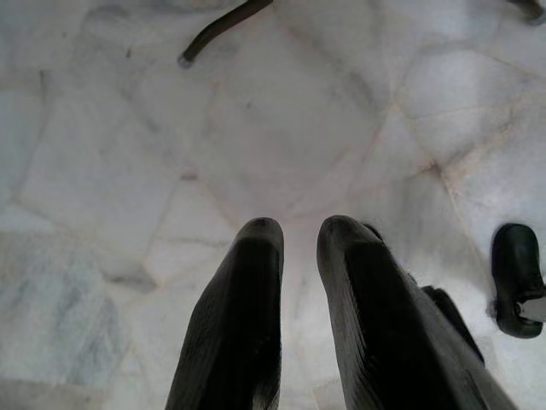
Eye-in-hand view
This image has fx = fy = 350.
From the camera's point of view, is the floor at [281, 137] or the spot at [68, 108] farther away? the spot at [68, 108]
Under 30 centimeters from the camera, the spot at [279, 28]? no
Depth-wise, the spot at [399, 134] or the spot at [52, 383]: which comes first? the spot at [399, 134]
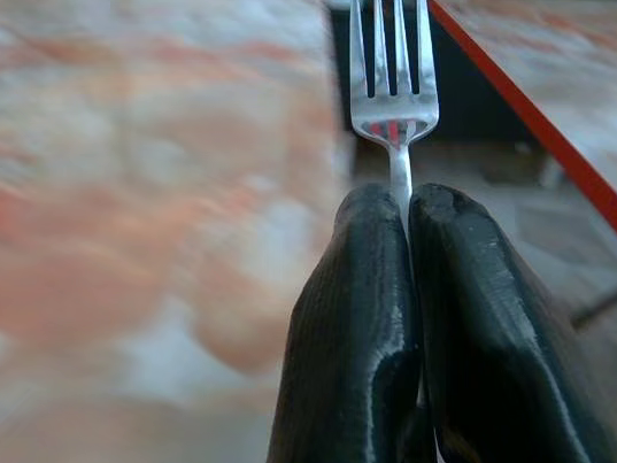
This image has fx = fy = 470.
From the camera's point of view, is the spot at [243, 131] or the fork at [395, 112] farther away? the spot at [243, 131]
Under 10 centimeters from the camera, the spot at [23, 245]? no
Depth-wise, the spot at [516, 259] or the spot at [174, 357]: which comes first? the spot at [516, 259]
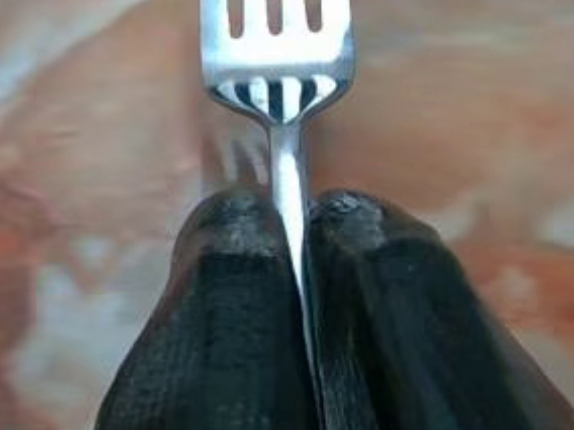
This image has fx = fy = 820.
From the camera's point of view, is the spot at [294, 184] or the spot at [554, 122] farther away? the spot at [554, 122]
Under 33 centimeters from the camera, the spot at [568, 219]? yes
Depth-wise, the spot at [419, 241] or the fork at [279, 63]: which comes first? the spot at [419, 241]
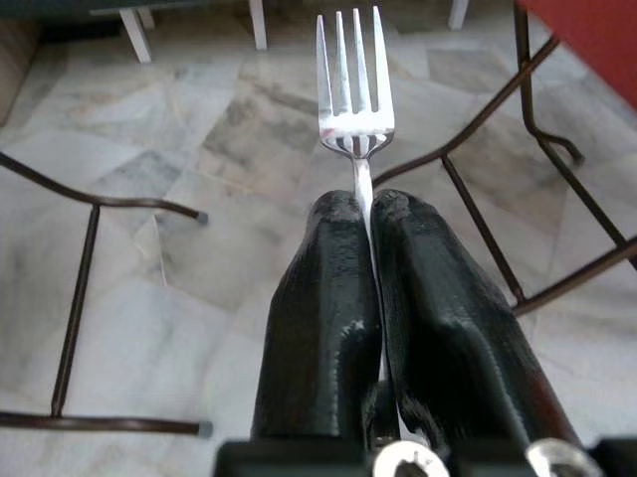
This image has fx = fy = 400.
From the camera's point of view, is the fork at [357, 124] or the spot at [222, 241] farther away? the spot at [222, 241]
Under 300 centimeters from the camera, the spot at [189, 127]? yes
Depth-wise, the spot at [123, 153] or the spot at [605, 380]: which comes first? the spot at [605, 380]
